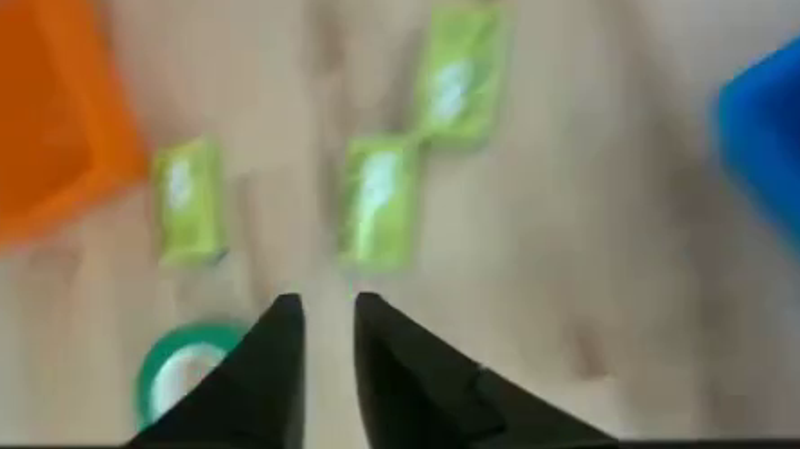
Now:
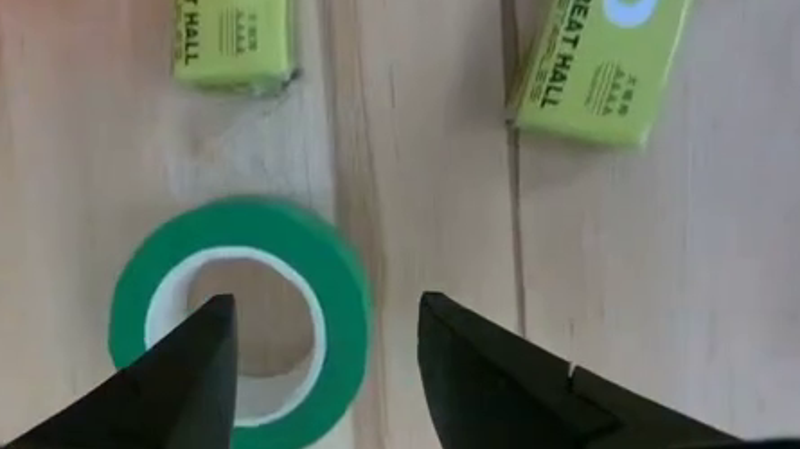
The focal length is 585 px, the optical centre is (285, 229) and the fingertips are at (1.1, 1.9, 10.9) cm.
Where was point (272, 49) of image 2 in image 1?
[205, 240]
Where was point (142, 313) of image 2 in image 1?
[150, 386]
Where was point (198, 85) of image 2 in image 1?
[177, 262]
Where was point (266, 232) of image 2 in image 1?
[214, 334]
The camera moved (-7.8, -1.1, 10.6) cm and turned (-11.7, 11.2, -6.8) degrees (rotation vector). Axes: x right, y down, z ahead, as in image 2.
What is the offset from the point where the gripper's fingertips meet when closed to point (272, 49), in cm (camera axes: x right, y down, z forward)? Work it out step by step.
Match in image 1: (205, 240)
Lens distortion: small
With the camera's turn undone = (205, 240) rotated by (11.7, -11.2, 6.8) degrees = (87, 99)
Shift in x = 87 − 272 = -185 px
Pixels from centre = 87 − 285 = -198 px
Depth = (focal length × move right − pixels from centre × move ahead) ÷ shift = (585 × (-7.8) − (-198) × 10.6) ÷ (-185) = (-4563 − (-2098.8)) ÷ (-185) = -2464.2 ÷ (-185) = 13.3 cm
Right of the camera = (x − centre x) × depth ÷ focal length = (272 − 285) × 13.3 ÷ 585 = -0.3 cm
Down from the camera = (y − centre y) × depth ÷ focal length = (49 − 229) × 13.3 ÷ 585 = -4.1 cm
Offset = (right, down, depth) − fingertips = (-0.3, -4.1, 13.3) − (1.1, 1.9, 10.9) = (-1.4, -6.0, 2.4) cm
Would closing now pinch that exact spot? no
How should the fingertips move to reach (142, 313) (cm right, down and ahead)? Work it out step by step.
Match in image 1: (150, 386)
Lens distortion: small
With the camera's turn undone = (150, 386) rotated by (11.7, -11.2, 6.8) degrees = (17, 245)
Shift in x = 17 − 142 = -125 px
Pixels from centre = 17 − 285 = -268 px
Depth = (focal length × move right − pixels from centre × move ahead) ÷ shift = (585 × (-7.8) − (-268) × 10.6) ÷ (-125) = (-4563 − (-2840.8)) ÷ (-125) = -1722.2 ÷ (-125) = 13.8 cm
Right of the camera = (x − centre x) × depth ÷ focal length = (142 − 285) × 13.8 ÷ 585 = -3.4 cm
Down from the camera = (y − centre y) × depth ÷ focal length = (313 − 229) × 13.8 ÷ 585 = 2.0 cm
Offset = (right, down, depth) − fingertips = (-3.4, 2.0, 13.8) − (1.1, 1.9, 10.9) = (-4.5, 0.1, 2.9) cm
Would closing now pinch that exact spot? no
